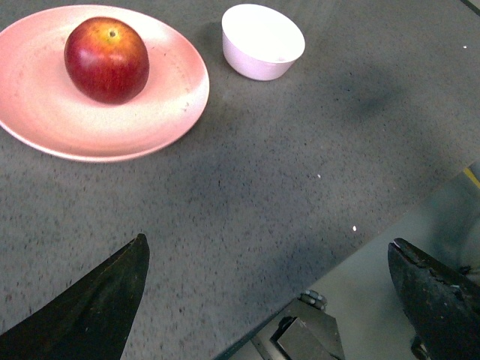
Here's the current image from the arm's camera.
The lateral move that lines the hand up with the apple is 130 millimetres to the left.
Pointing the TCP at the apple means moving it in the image up.
